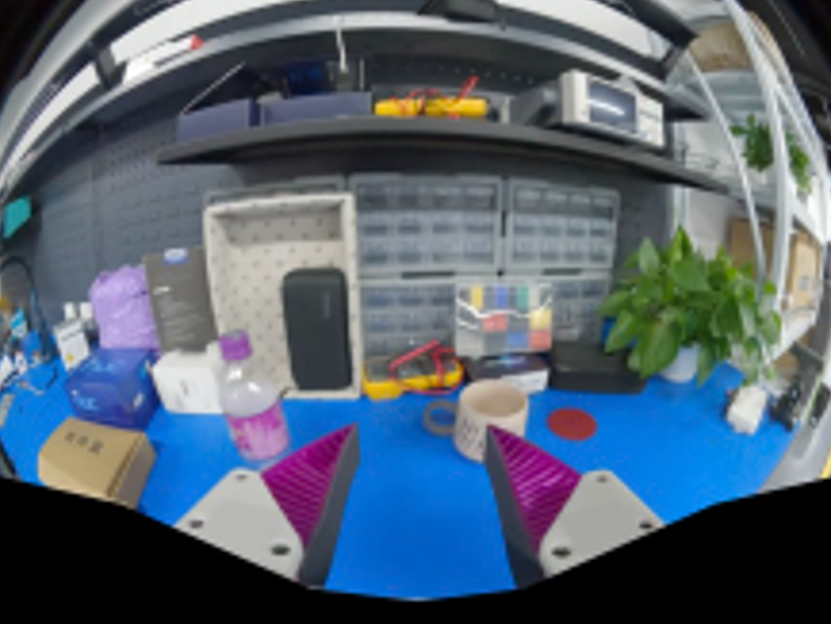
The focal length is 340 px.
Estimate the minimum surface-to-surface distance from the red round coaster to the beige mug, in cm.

7

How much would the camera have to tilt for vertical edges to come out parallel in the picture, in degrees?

21

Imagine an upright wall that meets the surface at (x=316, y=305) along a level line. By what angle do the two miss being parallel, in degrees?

2

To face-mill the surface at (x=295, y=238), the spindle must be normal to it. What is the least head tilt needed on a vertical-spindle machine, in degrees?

90

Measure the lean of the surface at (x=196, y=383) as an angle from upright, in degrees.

2

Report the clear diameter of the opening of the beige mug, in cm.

9

